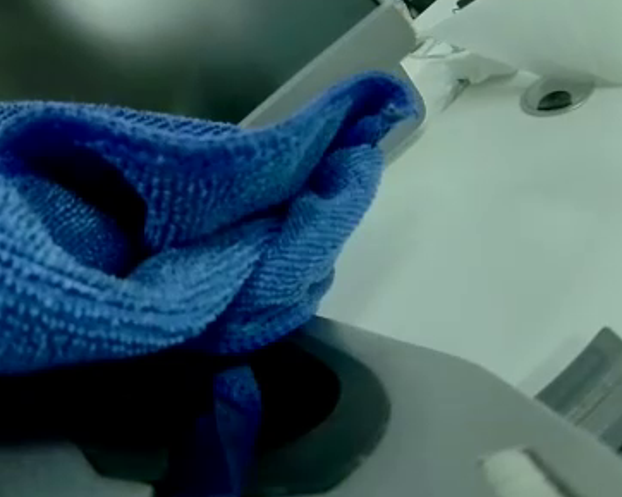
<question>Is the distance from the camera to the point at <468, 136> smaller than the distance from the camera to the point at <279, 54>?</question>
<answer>Yes.</answer>
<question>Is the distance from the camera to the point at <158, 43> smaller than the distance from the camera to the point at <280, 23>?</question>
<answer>Yes.</answer>
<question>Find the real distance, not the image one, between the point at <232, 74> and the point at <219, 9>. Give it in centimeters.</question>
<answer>Just about 11.1 cm.</answer>
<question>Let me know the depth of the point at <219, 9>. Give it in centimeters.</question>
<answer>About 25.4 cm from the camera.</answer>
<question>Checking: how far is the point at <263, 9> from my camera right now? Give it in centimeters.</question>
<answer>Roughly 27.7 cm from the viewpoint.</answer>
